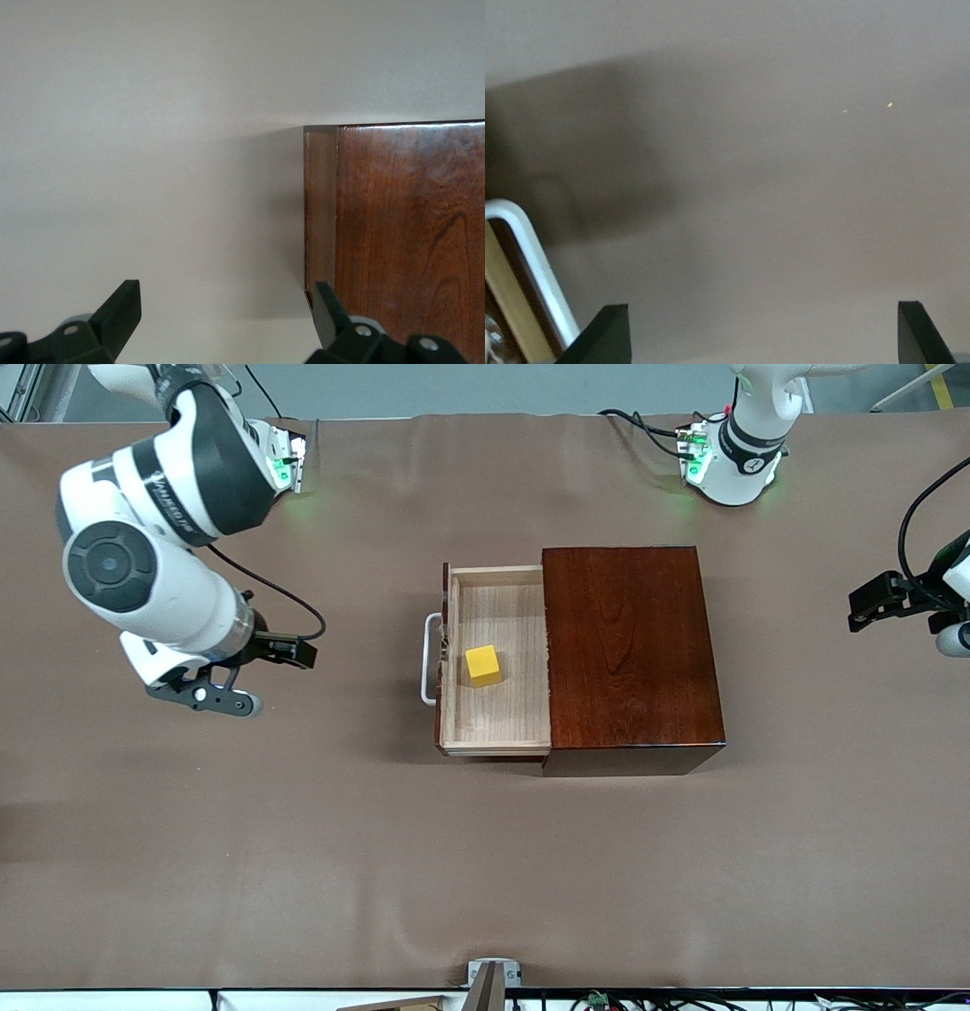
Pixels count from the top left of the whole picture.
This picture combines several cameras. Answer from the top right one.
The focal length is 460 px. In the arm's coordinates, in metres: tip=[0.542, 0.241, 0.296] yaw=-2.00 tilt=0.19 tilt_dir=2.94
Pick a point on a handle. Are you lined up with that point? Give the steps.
Handle: at (526, 250)
Spot straight below the gripper: (766, 116)
Error right in the image ≈ -0.176 m
Error up in the image ≈ -0.061 m
Image right, in the arm's axes = (cos(yaw), sin(yaw)) = (cos(-2.00), sin(-2.00)) = (-0.416, -0.909)
Image up, in the arm's axes = (-sin(yaw), cos(yaw)) = (0.909, -0.416)
Move = error right × image right + error up × image up = -0.176 × (-0.416, -0.909) + (-0.061) × (0.909, -0.416) = (0.018, 0.185) m
New position = tip + move = (0.542, 0.241) + (0.018, 0.185) = (0.560, 0.426) m
Distance to move = √(0.018² + 0.185²) = 0.186 m
Lined up (within 0.02 m)? 0.186 ≥ 0.02, so no
